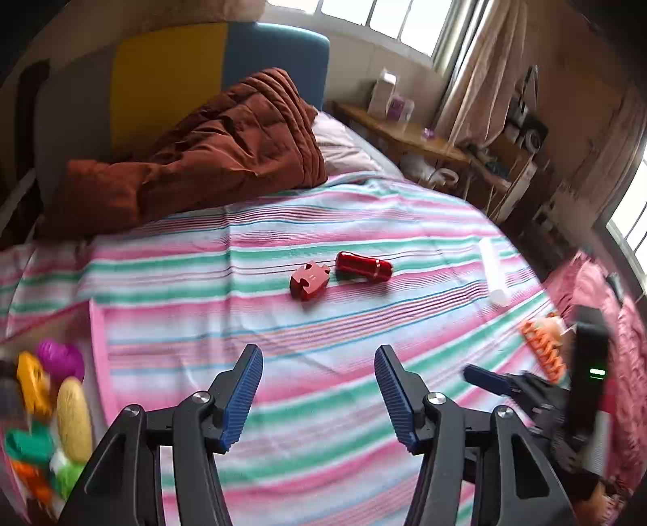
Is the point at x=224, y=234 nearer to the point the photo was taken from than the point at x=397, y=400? No.
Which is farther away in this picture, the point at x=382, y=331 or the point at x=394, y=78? point at x=394, y=78
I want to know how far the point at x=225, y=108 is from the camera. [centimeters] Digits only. 39.0
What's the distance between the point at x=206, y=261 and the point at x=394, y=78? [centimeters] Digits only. 105.2
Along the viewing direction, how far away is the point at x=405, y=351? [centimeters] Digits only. 25.6
